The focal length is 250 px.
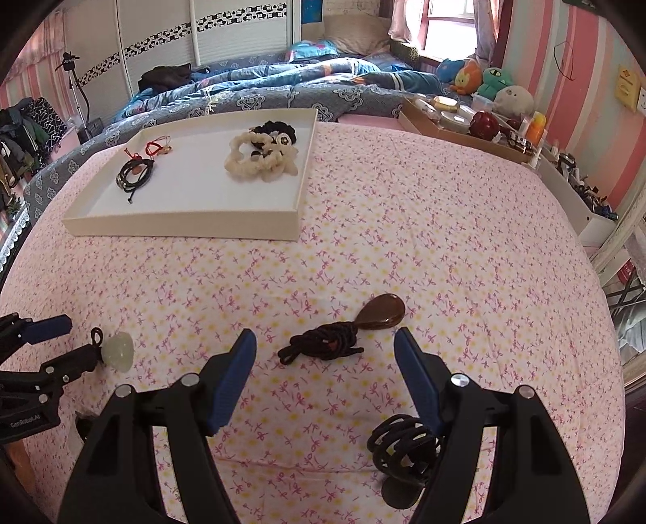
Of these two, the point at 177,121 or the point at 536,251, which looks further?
the point at 177,121

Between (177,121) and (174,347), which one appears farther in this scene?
(177,121)

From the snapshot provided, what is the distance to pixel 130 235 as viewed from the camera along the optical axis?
0.208 meters

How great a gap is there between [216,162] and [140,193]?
11.3 cm

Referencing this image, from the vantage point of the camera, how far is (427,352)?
156mm

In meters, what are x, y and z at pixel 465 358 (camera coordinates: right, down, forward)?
(0.103, 0.069, 0.151)

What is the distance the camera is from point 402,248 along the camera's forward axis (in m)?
0.208

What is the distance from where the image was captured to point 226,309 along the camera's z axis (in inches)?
6.67

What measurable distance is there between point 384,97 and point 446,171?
45.7 centimetres

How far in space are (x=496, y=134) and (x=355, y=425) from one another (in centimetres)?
61.4

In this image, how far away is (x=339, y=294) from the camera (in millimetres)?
181

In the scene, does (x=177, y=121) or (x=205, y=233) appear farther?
(x=177, y=121)

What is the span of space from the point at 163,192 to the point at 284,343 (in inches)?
9.36

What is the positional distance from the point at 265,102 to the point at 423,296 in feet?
2.184

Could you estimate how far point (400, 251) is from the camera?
0.206 m

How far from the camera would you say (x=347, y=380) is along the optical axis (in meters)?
0.144

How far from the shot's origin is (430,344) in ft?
0.521

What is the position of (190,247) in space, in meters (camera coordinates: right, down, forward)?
(-0.120, -0.016, 0.202)

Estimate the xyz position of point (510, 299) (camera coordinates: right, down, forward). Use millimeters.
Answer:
(171, 32, 181)

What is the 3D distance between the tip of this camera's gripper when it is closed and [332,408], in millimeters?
52

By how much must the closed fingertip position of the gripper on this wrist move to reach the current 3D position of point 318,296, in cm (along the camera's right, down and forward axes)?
(-0.5, -1.4, 5.0)

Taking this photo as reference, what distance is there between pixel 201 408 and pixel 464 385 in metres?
0.086

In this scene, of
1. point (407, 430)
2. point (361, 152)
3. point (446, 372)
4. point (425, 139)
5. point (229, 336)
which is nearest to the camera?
point (446, 372)

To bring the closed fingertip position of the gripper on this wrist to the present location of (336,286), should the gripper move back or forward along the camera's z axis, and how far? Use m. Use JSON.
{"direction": "forward", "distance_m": 0.056}

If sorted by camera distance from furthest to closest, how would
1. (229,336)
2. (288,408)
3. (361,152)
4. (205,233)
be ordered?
(361,152), (205,233), (229,336), (288,408)

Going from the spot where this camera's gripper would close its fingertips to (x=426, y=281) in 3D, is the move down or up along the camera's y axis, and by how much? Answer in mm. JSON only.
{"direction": "up", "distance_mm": 23}

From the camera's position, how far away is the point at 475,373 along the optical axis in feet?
0.472
